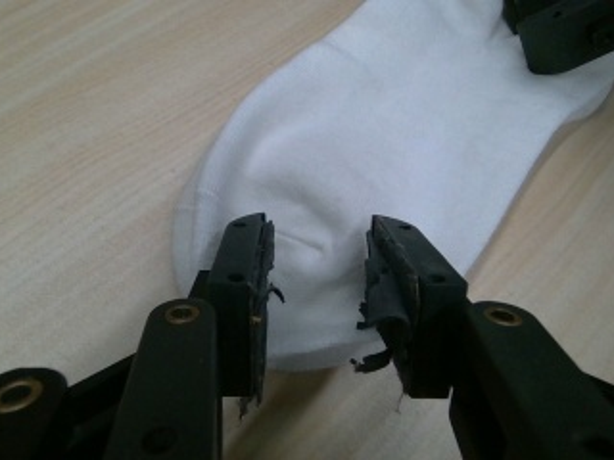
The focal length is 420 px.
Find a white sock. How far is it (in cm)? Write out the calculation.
Position in the image: (398, 127)
Endpoints: (279, 72), (488, 237)
Span in the image = sqrt((488 - 279)**2 + (237 - 72)**2) = 266 px
True span ~ 7.8 cm
Depth = focal length * true span / span in the image = 420 * 7.8 / 266 = 12.3 cm
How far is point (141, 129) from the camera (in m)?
0.130
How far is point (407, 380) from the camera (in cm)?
7.4
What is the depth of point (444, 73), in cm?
14.7
